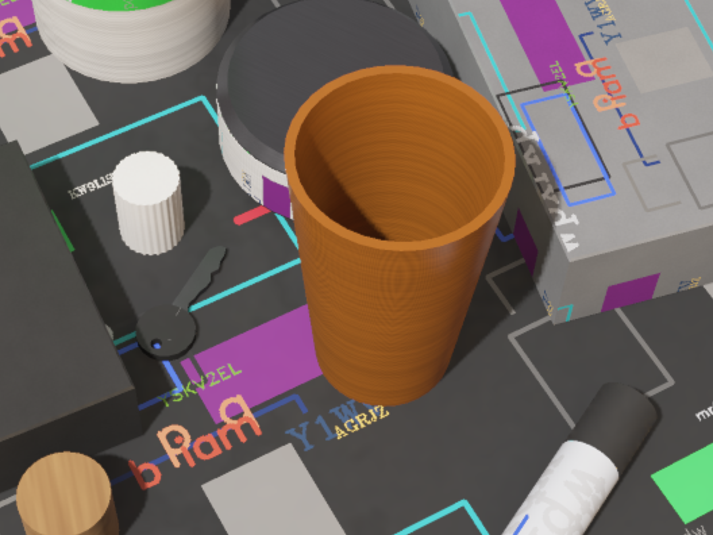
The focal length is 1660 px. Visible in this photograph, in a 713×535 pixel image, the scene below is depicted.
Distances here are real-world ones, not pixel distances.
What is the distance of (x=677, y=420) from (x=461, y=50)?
6.08 inches

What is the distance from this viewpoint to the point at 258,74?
58.9cm

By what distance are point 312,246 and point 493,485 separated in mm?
113

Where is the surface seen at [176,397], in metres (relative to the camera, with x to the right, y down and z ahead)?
(-0.061, 0.044, 0.556)

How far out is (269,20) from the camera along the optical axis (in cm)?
60.3

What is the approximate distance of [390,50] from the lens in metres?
0.597

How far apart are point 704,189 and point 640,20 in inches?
2.98

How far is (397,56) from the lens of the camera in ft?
1.953

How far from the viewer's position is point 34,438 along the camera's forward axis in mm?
517

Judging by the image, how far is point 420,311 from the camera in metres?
0.496

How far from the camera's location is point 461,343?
57.1 cm

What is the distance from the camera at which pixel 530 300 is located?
58.2cm

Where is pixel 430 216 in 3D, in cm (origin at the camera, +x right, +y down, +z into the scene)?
(2.4, -1.6, 54.1)
